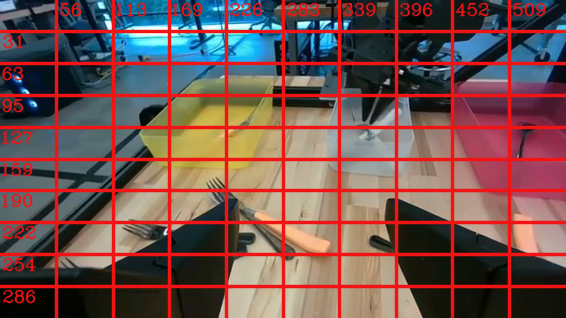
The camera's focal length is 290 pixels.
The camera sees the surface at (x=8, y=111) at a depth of 265.1 cm.
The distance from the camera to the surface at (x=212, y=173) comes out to 47.8 cm.
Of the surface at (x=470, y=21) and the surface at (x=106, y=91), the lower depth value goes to the surface at (x=470, y=21).
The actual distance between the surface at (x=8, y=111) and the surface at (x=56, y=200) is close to 166.8 cm.
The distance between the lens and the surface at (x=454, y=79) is 55.2 cm.
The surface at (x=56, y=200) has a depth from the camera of 172.2 cm.
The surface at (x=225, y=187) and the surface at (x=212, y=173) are 5.9 cm apart.
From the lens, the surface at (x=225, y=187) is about 43.2 cm away.
